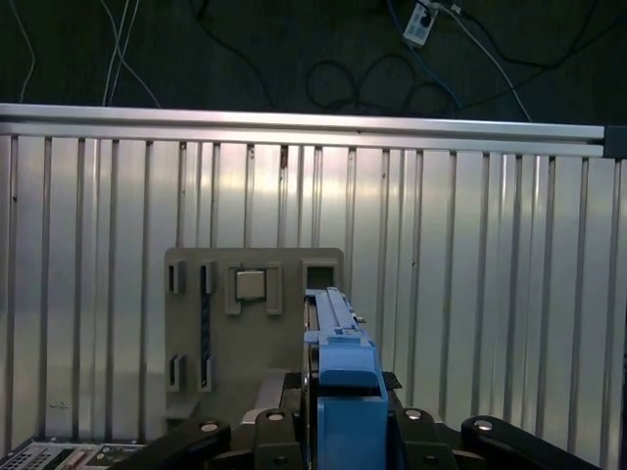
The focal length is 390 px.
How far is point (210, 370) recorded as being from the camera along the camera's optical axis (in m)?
0.432

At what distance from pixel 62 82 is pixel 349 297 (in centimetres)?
135.8

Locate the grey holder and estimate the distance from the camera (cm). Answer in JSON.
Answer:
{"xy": [254, 332], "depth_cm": 45.0}

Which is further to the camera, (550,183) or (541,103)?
(541,103)

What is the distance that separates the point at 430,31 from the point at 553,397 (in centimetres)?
122.3

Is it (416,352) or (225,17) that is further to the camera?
(225,17)

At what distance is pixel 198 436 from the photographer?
0.330 feet

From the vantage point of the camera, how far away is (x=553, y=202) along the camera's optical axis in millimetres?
462

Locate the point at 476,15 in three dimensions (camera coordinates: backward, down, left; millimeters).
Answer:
(-1296, -762, -556)

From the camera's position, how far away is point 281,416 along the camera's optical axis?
0.110m

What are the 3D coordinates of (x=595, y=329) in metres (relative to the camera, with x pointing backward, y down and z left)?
(-0.461, 0.107, -0.341)

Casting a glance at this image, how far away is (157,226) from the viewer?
45.7 cm

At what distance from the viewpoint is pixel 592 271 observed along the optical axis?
1.512 feet

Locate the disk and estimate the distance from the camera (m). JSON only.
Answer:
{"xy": [332, 318], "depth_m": 0.172}

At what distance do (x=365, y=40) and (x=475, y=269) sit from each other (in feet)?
3.569

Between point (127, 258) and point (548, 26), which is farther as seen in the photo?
point (548, 26)

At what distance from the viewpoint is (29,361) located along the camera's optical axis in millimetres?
457

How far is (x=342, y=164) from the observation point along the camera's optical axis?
458 mm

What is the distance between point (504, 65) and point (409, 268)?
1180 millimetres
